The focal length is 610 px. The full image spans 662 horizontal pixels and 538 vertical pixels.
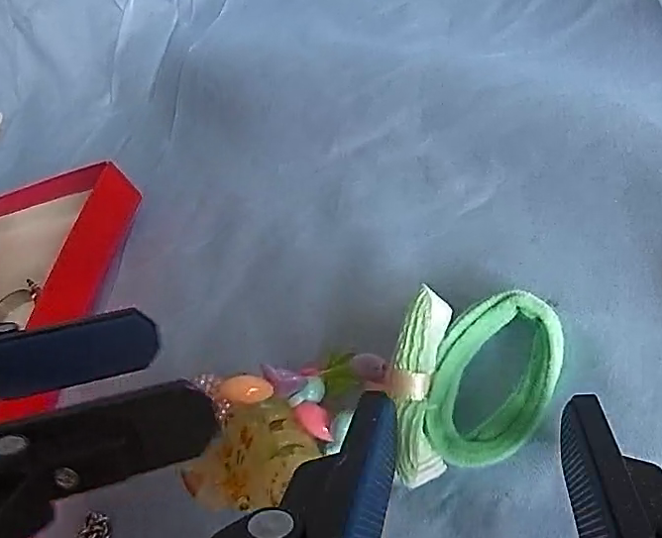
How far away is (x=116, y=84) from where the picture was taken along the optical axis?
477mm

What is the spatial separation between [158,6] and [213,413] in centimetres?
43.3

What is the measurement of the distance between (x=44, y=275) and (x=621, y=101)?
0.301 meters

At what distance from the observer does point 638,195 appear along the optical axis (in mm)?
142

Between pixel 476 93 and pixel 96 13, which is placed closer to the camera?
pixel 476 93

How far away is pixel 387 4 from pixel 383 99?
0.280 feet

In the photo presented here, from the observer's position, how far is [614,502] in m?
0.078

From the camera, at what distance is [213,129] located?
1.041 ft

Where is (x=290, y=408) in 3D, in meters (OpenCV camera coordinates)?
(-0.011, 0.036, 0.157)

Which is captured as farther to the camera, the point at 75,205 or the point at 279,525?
the point at 75,205

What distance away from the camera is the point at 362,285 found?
0.190m

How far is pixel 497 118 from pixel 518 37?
0.051m

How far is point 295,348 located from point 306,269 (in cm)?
3.0

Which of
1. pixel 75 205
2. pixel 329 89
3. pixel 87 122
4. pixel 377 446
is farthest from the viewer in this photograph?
pixel 87 122

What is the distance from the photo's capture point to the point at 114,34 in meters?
0.491

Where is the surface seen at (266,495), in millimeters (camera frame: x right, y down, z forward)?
(-18, 55, 141)

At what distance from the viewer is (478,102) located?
0.636ft

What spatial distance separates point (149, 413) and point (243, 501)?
3.9 cm

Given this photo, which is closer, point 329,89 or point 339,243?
point 339,243

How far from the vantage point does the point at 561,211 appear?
157mm

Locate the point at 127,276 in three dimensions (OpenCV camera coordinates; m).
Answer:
(-0.099, 0.004, 0.282)

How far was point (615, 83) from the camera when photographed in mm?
166

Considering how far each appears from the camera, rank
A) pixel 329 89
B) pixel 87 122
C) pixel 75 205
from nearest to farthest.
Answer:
pixel 329 89
pixel 75 205
pixel 87 122
